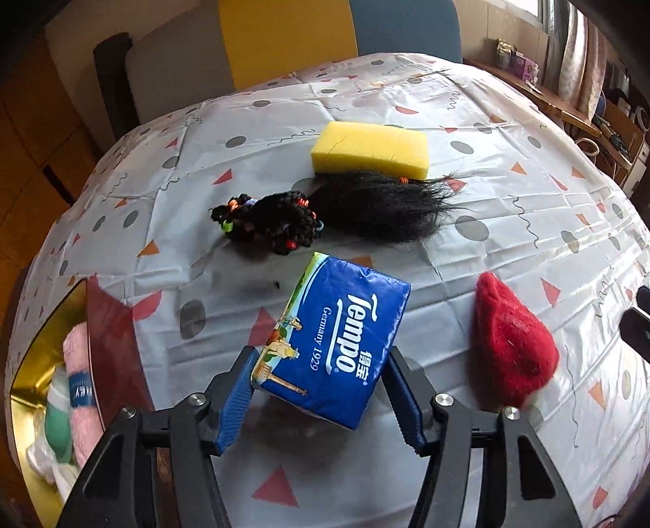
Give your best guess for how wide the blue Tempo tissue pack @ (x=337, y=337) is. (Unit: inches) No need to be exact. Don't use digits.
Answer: two inches
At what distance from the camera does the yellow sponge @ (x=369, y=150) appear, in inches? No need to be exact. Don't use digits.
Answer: seven inches
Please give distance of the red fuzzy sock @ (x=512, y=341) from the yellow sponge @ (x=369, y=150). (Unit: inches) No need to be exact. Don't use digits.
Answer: seven inches
